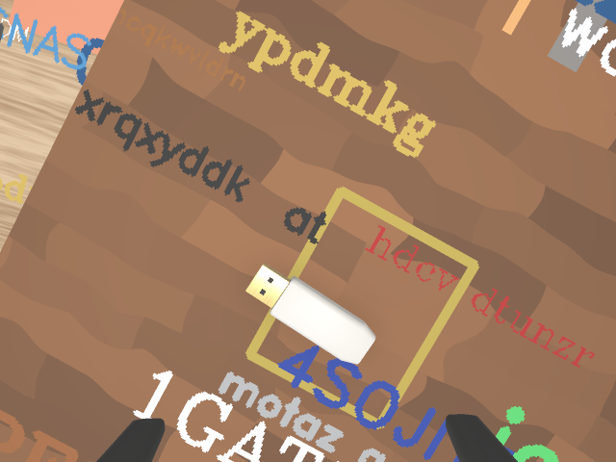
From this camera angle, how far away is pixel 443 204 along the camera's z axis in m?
0.180

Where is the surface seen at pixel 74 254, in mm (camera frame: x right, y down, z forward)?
(-89, 9, 185)

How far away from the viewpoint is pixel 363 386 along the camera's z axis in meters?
0.187

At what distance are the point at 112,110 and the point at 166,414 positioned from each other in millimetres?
119

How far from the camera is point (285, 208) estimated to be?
0.596 feet

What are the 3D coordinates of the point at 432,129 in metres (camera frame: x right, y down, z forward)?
(0.046, -0.037, 0.178)

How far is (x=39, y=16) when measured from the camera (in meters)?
0.178

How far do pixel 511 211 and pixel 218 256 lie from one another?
0.111 metres

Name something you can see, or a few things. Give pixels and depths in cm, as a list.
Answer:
- plug (312, 315): 17.6 cm

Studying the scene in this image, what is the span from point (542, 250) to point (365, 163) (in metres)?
0.074

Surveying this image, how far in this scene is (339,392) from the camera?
188 millimetres

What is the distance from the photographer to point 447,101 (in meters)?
0.177

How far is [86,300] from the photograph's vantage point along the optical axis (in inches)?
7.33

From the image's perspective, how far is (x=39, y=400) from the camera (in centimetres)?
19.0

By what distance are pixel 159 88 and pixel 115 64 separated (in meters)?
0.018
